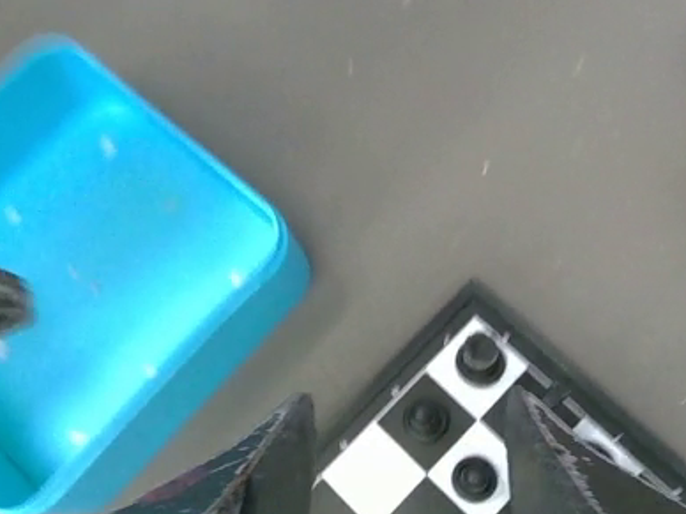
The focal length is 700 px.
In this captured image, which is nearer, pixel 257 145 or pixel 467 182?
pixel 467 182

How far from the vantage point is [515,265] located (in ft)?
1.200

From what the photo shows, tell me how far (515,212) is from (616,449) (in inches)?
5.45

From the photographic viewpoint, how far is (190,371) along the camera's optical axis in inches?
13.22

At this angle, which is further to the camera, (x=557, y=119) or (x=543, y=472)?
(x=557, y=119)

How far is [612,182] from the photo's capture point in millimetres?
372

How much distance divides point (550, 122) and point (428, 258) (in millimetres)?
107

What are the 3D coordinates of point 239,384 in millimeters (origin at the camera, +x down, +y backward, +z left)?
(67, -371, 54)

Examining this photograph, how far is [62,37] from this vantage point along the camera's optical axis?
472 millimetres

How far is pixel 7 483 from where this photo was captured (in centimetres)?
34.8

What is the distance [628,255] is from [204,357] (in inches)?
8.82

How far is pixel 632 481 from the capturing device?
0.091 meters

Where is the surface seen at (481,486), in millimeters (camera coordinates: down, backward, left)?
(105, -305, -63)

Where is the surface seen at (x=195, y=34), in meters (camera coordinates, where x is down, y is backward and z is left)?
(-0.138, -0.456, 0.090)

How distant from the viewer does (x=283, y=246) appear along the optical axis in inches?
13.20

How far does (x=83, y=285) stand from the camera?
405 millimetres

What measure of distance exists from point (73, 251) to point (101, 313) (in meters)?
0.043

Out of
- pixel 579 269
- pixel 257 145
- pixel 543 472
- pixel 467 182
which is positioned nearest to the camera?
pixel 543 472

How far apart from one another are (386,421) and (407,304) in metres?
0.068

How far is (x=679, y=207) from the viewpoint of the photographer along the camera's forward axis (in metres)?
0.360

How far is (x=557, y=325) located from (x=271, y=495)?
0.914 feet

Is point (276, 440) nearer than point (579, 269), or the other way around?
point (276, 440)

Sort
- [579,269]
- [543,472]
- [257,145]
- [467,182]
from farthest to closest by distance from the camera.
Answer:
[257,145] → [467,182] → [579,269] → [543,472]
